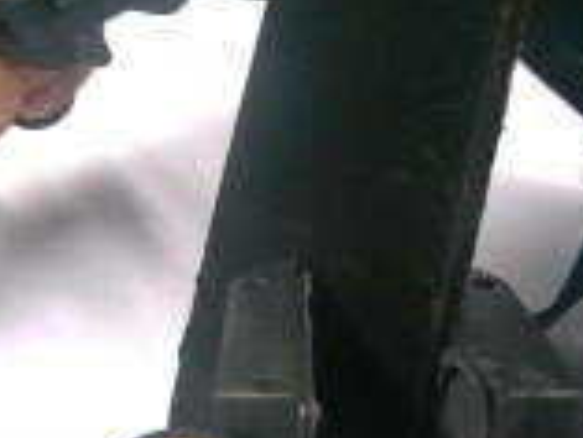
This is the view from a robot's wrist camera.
Camera distance of the handle at (395, 168) (cm)? Tell me briefly. -> The handle at (395, 168) sits about 9 cm away.
distance camera the spot at pixel (38, 436)
Give it in cm. Tell me briefly. -> Its depth is about 20 cm.
How far from the handle at (395, 168) is the spot at pixel (295, 276) (cm)? Tell me briefly. -> About 2 cm, straight-line.
What is the depth value of the spot at pixel (79, 317) (cm)? Tell me briefly. -> The spot at pixel (79, 317) sits about 23 cm away.
What's the camera's distance to the spot at pixel (176, 358) (cm)? Tell me briefly. -> About 20 cm.
Range to the spot at pixel (332, 417) (cm)? Tell me briefly. -> The spot at pixel (332, 417) sits about 9 cm away.
I need to know: is the spot at pixel (295, 276) over 5.4 cm from the camera? -> Yes.
